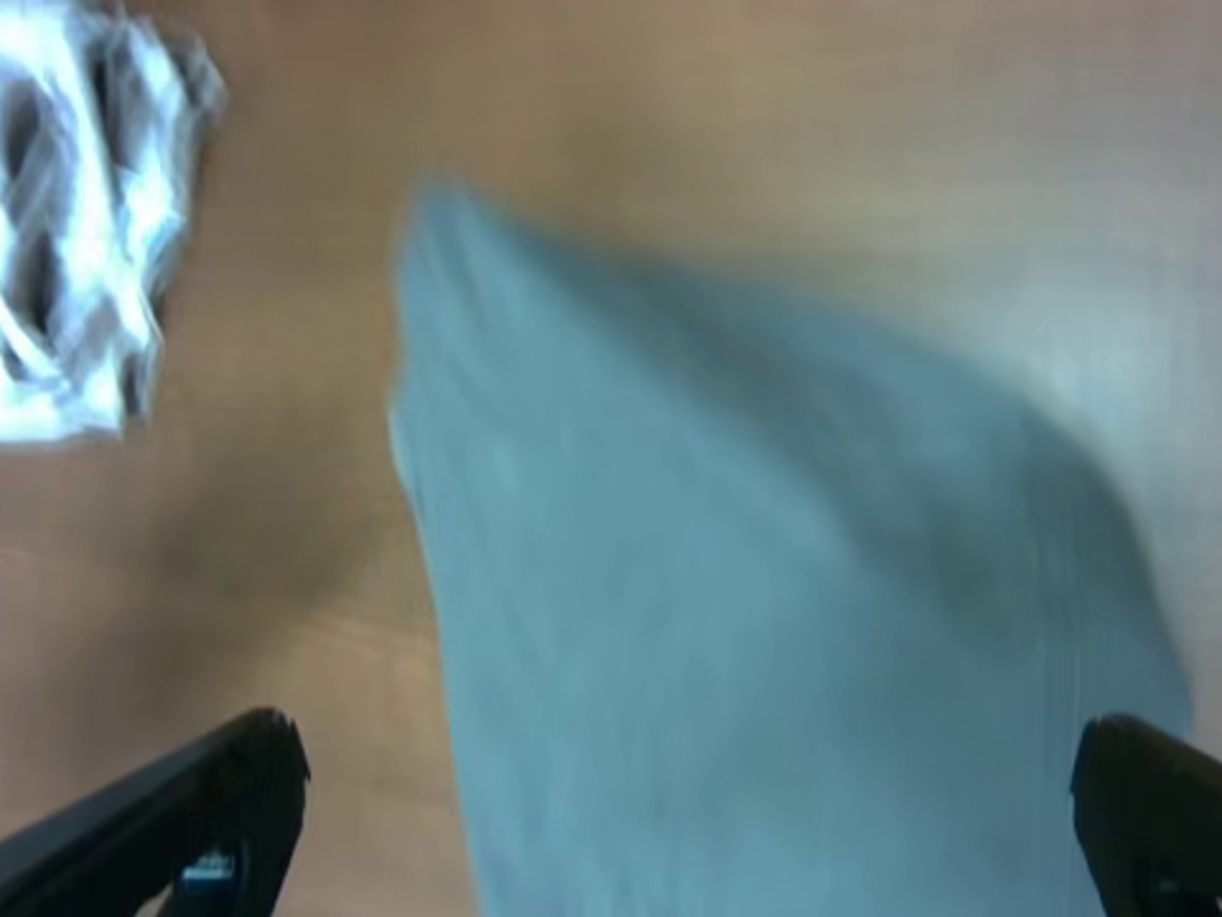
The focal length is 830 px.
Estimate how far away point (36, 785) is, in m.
0.534
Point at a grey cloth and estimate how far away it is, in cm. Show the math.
Position in the image: (787, 571)
Edges: (426, 554), (1139, 554)
Span in the image = 1139 − 426 = 713 px
Physical span ≈ 33.6 cm
Distance = focal length × physical span ÷ span in the image = 830 × 33.6 ÷ 713 = 39.1 cm
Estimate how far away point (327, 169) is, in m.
0.482
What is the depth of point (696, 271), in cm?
39.6
